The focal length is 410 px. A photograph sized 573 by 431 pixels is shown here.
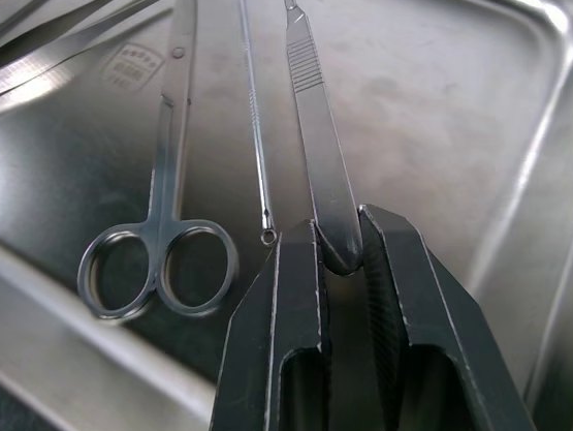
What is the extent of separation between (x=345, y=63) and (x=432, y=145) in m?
0.042

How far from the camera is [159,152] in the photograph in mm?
127

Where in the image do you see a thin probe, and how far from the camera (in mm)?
[252,112], 132 mm

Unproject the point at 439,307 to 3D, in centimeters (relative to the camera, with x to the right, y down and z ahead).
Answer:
(2.4, 1.5, 6.4)

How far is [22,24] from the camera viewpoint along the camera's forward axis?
163 mm

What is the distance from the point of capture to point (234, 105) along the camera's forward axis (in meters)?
0.134

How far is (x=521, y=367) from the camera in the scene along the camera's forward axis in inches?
3.55

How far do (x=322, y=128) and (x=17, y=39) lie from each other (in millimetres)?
133

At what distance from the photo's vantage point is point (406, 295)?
66 mm

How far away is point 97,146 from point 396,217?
9.9cm

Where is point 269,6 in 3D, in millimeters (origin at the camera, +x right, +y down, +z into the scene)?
(-6, -80, 152)

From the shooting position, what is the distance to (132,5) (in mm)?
163

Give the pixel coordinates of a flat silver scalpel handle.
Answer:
[312,112]

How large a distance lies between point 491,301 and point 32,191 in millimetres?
135

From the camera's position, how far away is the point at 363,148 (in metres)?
0.123

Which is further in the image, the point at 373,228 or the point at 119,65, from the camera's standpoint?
the point at 119,65

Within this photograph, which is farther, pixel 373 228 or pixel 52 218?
pixel 52 218

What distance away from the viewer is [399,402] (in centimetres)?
6.6
